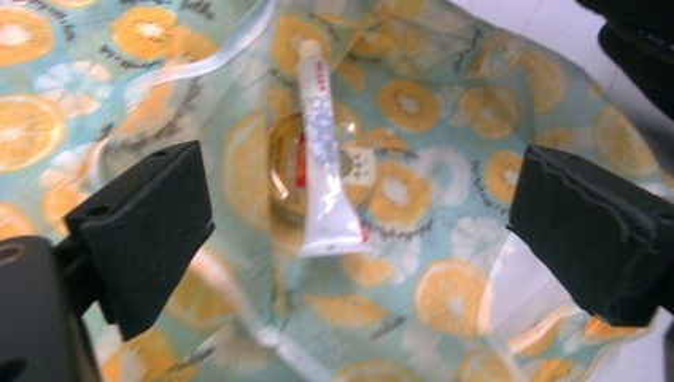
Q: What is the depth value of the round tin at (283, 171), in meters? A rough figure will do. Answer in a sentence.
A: Relative to the camera, the round tin at (283, 171) sits at a depth of 0.19 meters.
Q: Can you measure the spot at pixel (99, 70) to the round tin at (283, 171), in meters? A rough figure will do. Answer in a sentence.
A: The spot at pixel (99, 70) and the round tin at (283, 171) sit about 0.14 meters from each other.
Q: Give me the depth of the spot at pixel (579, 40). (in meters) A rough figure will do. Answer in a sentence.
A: The spot at pixel (579, 40) appears at a camera distance of 0.33 meters.
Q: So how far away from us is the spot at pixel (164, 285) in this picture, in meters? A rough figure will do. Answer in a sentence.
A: The range from the camera to the spot at pixel (164, 285) is 0.08 meters.
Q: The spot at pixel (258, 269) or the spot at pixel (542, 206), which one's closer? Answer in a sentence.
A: Comparing how far the spot at pixel (542, 206) and the spot at pixel (258, 269) are from the camera, the nearer is the spot at pixel (542, 206).
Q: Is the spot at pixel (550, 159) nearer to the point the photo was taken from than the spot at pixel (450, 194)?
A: Yes.
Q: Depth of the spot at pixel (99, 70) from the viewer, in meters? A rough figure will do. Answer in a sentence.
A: The distance between the lens and the spot at pixel (99, 70) is 0.22 meters.
